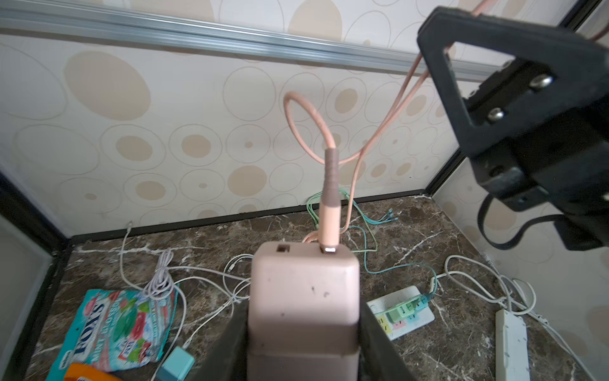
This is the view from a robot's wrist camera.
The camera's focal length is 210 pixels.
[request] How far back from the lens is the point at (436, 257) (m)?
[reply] 0.657 metres
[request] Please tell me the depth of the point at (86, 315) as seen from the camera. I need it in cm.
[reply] 38.9 centimetres
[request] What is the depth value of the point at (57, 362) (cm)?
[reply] 34.5 centimetres
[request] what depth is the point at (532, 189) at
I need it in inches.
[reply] 4.5 inches
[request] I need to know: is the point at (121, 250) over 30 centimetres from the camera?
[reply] Yes
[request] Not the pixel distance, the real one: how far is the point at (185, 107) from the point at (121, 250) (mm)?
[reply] 349 millimetres
